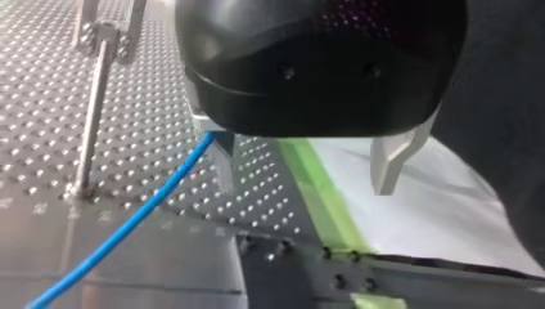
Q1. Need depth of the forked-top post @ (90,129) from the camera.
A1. ~24.9 cm.

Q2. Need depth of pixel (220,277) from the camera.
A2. ~26.1 cm.

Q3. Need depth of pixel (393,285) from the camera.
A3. ~33.4 cm.

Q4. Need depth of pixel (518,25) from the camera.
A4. ~63.3 cm.

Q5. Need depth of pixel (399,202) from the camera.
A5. ~46.9 cm.

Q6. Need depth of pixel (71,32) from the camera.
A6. ~49.4 cm.

